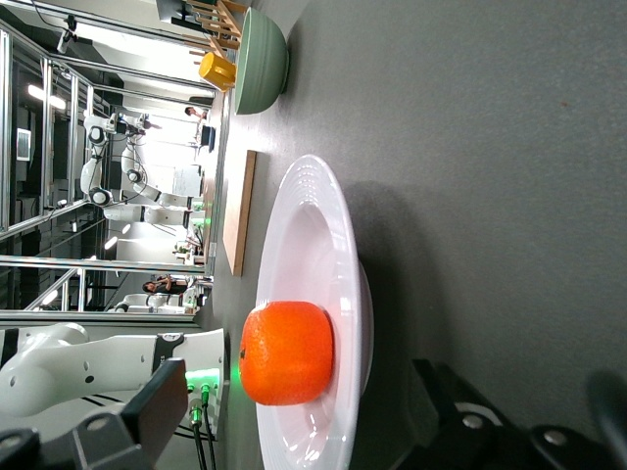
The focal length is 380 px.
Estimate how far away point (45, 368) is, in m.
0.663
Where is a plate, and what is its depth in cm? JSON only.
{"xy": [313, 226], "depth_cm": 27.0}
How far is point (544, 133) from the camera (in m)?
0.117
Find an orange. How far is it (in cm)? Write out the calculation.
Location: (285, 352)
Endpoints: (287, 301), (287, 404)
Size in the image = 404 - 301 = 103 px
Actual size ≈ 6.6 cm
Distance = focal length * actual size / size in the image = 380 * 6.6 / 103 = 24.3 cm
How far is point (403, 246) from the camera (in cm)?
19.0
